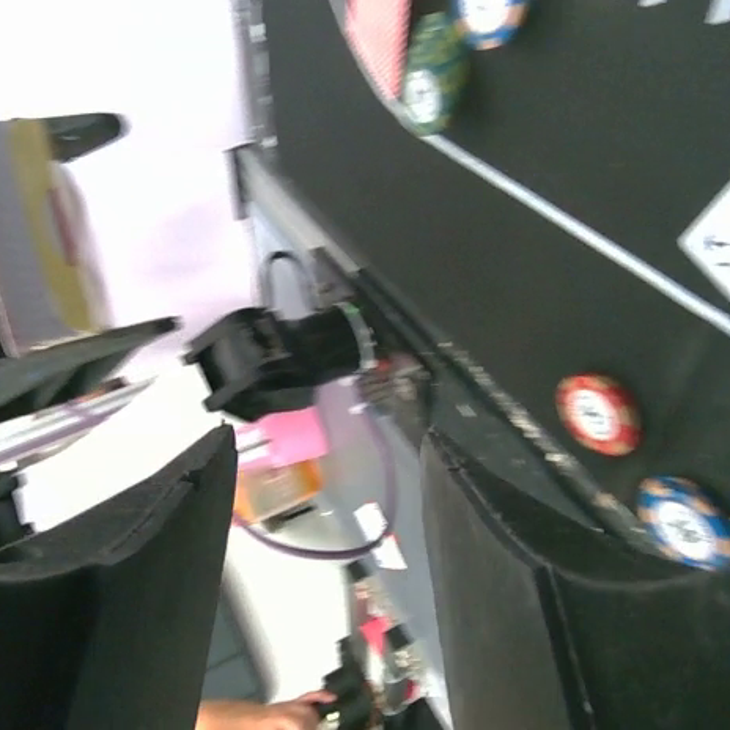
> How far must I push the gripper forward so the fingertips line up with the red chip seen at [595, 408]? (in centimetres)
9.1 centimeters
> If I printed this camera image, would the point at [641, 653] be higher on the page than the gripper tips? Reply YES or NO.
NO
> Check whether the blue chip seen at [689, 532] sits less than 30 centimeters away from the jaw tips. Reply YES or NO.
YES
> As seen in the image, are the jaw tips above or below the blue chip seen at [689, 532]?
Above
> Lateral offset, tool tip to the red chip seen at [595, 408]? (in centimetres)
Right 12.7 centimeters
